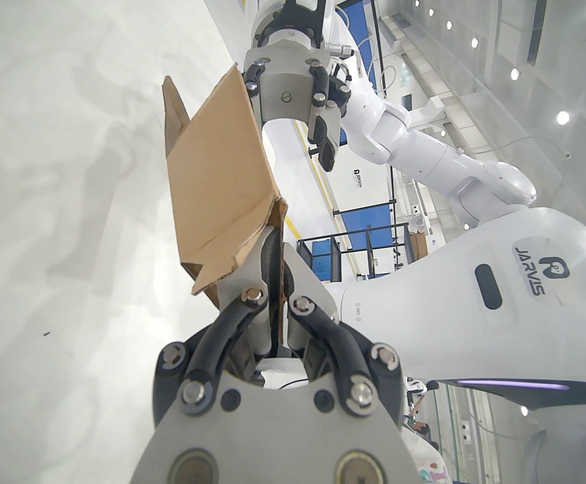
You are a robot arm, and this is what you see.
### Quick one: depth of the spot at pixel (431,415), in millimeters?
Approximately 4106 millimeters.

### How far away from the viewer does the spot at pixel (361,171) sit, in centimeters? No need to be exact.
About 349 centimeters.

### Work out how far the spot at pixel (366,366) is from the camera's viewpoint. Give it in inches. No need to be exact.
Maybe 3 inches.

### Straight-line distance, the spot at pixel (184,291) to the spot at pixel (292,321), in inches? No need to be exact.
Looks like 10 inches.

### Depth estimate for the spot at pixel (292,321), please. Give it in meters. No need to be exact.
It's about 0.09 meters away.

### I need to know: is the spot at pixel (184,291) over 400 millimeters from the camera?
No

